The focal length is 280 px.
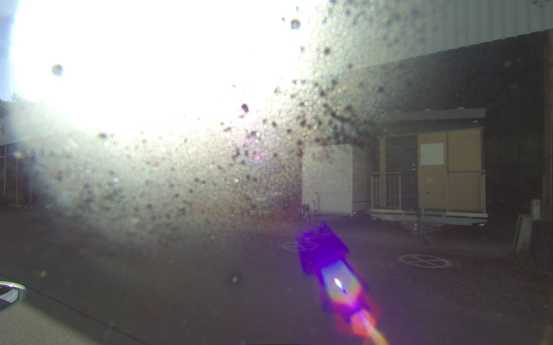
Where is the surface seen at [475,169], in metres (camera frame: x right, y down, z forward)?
(4.93, -0.19, 7.02)

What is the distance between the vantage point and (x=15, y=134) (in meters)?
17.8

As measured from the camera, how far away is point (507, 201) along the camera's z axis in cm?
1584

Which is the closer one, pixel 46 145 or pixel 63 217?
pixel 63 217

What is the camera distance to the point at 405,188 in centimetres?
791

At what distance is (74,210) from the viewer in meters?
13.1

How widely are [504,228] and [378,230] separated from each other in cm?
390

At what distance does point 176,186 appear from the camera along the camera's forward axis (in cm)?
1312

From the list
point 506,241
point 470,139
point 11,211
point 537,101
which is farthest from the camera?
point 11,211

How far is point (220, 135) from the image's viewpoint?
2002 centimetres

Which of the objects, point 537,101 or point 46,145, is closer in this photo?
point 537,101

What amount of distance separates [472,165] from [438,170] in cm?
75

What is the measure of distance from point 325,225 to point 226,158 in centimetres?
1978

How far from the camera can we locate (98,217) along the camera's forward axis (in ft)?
37.3

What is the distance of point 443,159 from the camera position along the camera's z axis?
24.2 ft

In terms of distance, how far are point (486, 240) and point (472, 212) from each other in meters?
0.71

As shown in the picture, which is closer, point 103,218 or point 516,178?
point 103,218

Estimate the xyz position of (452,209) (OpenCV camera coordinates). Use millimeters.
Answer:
(4523, 792, 7263)

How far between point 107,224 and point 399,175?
31.3 ft

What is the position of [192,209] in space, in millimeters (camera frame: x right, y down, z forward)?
(-4392, 1579, 14690)

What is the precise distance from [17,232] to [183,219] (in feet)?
15.5

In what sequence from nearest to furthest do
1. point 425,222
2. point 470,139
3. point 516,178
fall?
1. point 425,222
2. point 470,139
3. point 516,178

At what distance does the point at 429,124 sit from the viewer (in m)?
7.60
